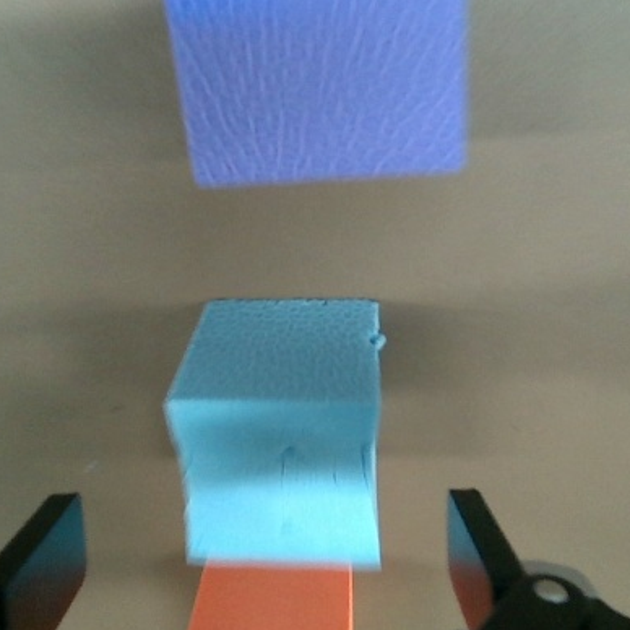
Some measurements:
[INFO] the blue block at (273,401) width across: 0.057 m
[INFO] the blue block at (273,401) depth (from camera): 0.169 m
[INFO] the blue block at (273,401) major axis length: 0.083 m
